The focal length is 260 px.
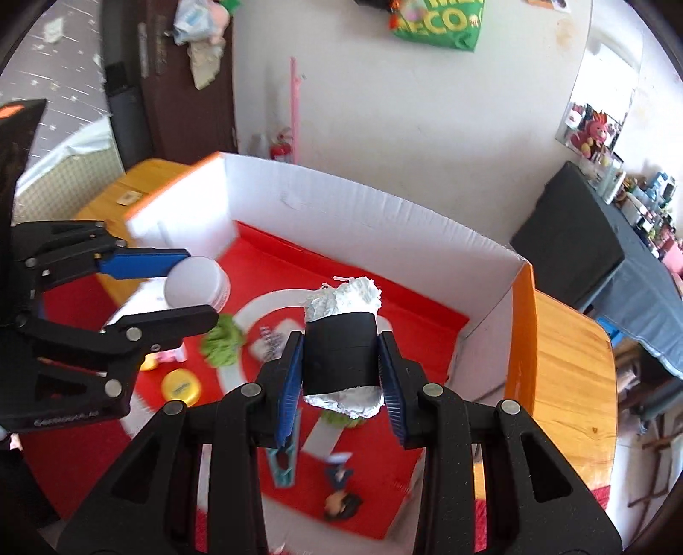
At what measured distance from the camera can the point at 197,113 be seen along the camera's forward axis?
0.98m

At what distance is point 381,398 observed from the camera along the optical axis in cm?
10.4

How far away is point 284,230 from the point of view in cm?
22.6

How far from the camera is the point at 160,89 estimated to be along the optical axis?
666 millimetres

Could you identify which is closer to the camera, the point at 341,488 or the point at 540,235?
the point at 341,488

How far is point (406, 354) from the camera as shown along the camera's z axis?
19.9 cm

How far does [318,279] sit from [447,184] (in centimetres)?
105.2

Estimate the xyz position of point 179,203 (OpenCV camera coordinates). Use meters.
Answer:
(-0.125, -0.063, 0.178)

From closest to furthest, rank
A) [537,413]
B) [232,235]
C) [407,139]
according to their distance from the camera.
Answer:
1. [537,413]
2. [232,235]
3. [407,139]

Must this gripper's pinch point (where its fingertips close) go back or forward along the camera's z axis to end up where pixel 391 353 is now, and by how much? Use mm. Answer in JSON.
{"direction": "back", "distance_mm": 32}

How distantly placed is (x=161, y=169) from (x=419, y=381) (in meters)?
0.53

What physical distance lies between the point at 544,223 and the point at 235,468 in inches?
44.40

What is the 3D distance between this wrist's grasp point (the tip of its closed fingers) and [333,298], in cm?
3.3

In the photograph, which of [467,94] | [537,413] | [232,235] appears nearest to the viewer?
[537,413]

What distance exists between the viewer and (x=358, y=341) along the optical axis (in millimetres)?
106

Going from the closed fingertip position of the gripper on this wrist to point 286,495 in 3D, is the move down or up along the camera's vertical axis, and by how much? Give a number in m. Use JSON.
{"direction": "down", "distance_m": 0.105}

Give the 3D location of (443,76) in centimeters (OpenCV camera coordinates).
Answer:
(41.3, -77.4, 70.8)

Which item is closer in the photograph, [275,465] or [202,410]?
[202,410]

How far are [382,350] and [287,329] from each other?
0.11m

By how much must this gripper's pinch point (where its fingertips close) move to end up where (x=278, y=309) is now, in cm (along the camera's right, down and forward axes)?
(-4.9, -1.3, 9.0)

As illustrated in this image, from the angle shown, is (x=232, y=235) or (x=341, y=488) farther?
(x=232, y=235)

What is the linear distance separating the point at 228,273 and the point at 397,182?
1112mm

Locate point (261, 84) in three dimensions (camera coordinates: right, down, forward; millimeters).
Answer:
(-397, -1077, 1104)

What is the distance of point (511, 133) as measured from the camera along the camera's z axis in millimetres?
724

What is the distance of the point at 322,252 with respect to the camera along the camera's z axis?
0.22m

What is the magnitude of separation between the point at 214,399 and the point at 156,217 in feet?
0.47

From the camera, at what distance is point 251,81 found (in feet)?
3.66
